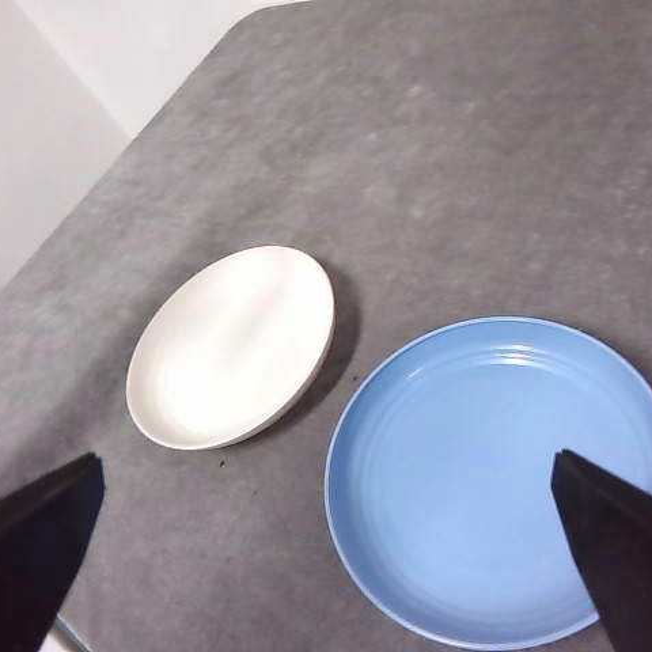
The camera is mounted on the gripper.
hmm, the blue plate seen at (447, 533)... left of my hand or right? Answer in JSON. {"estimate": "right"}
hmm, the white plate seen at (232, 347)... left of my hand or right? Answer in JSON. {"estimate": "left"}
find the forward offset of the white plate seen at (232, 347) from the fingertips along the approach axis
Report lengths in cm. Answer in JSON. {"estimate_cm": 38.4}
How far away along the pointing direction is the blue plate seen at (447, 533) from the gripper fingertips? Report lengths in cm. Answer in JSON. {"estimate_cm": 18.6}
